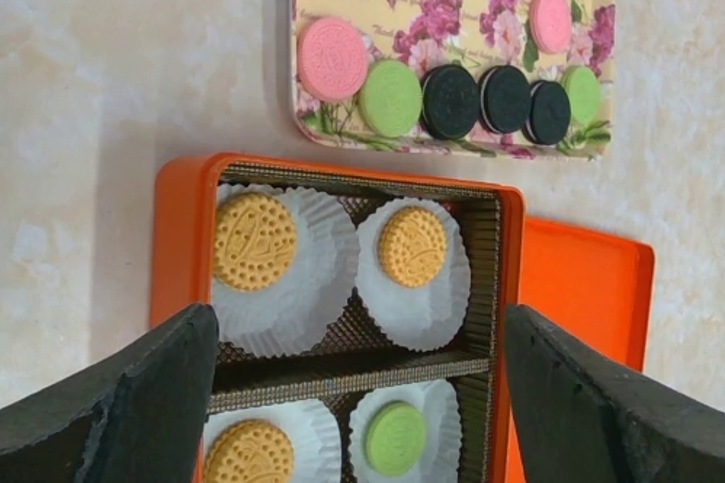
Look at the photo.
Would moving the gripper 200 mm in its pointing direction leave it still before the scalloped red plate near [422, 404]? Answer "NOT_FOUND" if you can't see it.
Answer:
NOT_FOUND
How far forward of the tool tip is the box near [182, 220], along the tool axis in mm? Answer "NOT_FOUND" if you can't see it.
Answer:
95 mm
